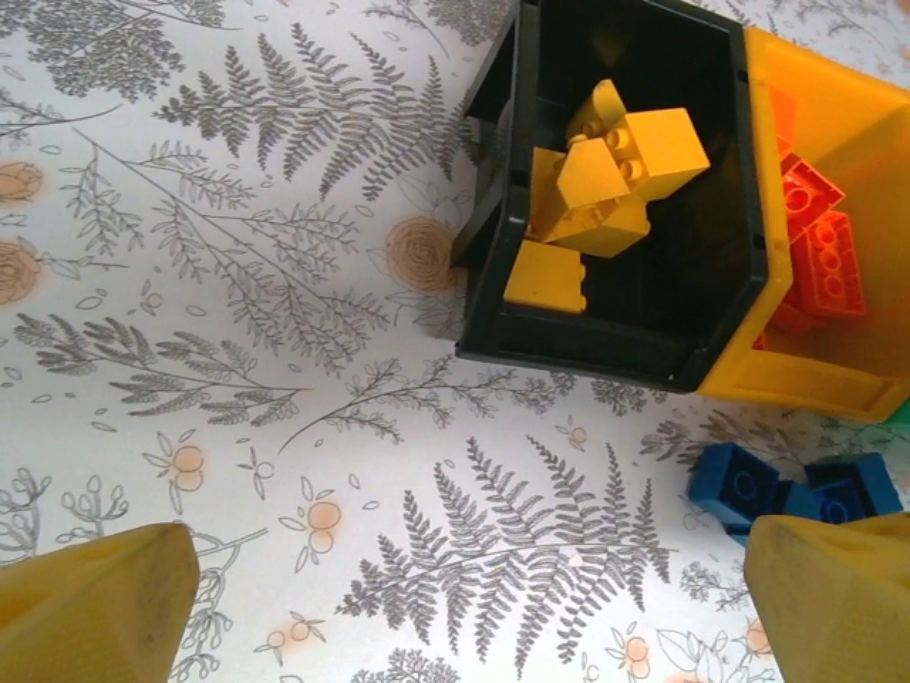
Shifting the gripper to the camera's right: is that moving closer to the yellow-orange lego at (656,145)?
yes
Hit the orange bin at (845,369) sideways toward the farthest side edge of the frame. Which way is that, left or right?
left
With y growing downward, would a filter keeping objects whose y is greater than the y of the yellow-orange lego at (656,145) keep the dark blue lego at (731,487)?
yes
